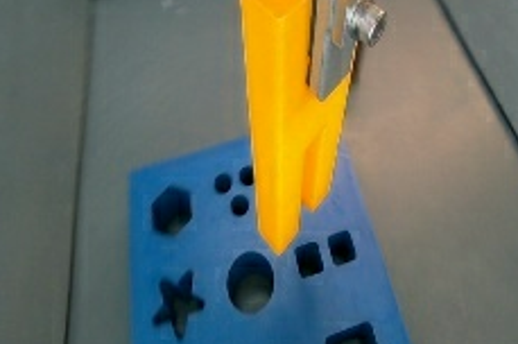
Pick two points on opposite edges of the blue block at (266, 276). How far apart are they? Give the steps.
True size ≈ 23.1 cm
Opposite edges: (132, 276), (385, 276)
Size in pixels = 385 - 132 = 253 px
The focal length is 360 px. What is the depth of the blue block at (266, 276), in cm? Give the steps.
Depth = focal length * true size / size in pixels = 360 * 23.1 / 253 = 32.9 cm
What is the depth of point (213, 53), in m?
0.511
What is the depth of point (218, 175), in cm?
36.8
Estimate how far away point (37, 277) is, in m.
0.338
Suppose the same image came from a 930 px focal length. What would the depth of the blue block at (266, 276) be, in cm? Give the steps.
Depth = focal length * true size / size in pixels = 930 * 23.1 / 253 = 84.9 cm
